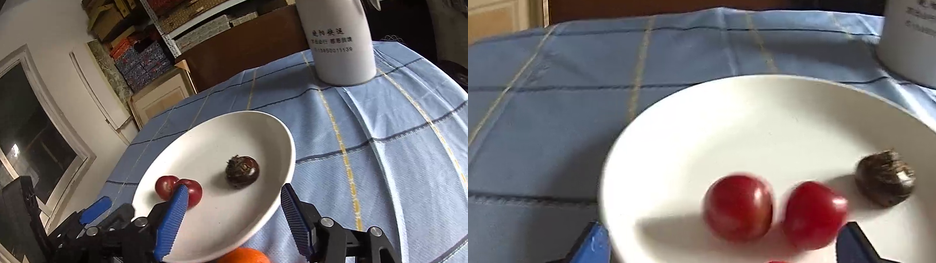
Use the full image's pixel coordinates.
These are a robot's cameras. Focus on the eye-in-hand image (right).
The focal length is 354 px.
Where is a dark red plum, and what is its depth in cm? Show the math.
Location: (738, 207)
Endpoints: (703, 208), (773, 208)
Size in pixels = 773 - 703 = 70 px
True size ≈ 3.7 cm
Depth = focal length × true size / size in pixels = 354 × 3.7 / 70 = 18.7 cm
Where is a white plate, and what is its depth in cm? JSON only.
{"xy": [928, 149], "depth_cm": 25.1}
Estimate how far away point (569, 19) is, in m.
1.02
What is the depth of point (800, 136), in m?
0.29
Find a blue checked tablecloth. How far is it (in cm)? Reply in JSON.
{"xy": [497, 133], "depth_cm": 28.3}
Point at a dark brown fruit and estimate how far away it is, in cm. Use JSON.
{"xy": [885, 178], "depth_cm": 21.6}
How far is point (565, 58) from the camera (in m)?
0.41
